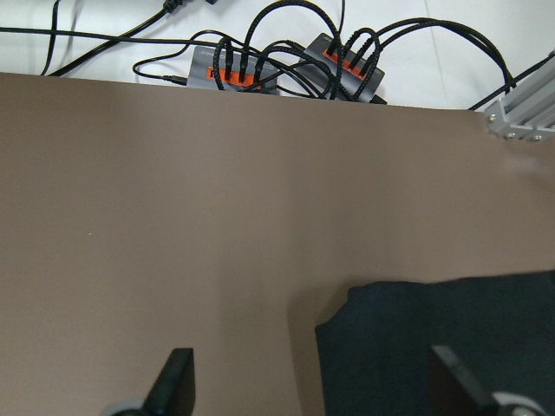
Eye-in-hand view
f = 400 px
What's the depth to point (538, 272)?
Around 36.1 cm
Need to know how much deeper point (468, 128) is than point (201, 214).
Around 8.2 cm
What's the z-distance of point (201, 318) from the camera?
Around 28.9 cm
